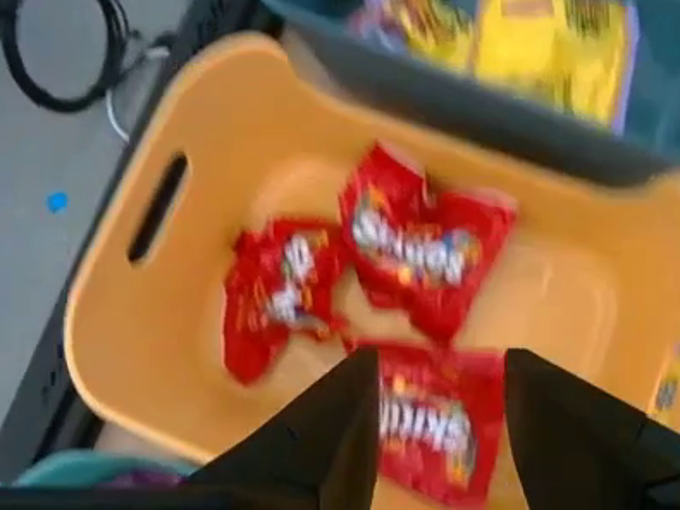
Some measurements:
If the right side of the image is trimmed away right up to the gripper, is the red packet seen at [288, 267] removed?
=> No.
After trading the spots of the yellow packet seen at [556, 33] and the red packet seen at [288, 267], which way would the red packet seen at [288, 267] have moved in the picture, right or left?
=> Right.
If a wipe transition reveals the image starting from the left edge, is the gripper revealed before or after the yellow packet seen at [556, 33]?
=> Before.
